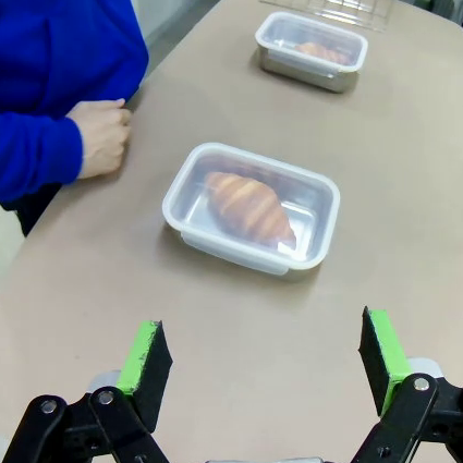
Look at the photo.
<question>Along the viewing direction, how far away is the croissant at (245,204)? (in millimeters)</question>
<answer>Around 473 millimeters</answer>
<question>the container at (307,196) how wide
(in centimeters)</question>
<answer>Around 13.4 centimeters</answer>
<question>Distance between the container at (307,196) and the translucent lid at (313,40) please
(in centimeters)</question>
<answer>Around 37.6 centimeters</answer>
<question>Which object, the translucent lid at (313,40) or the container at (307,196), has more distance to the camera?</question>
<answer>The translucent lid</answer>
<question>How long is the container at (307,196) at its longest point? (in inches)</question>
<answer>Around 7.7 inches</answer>
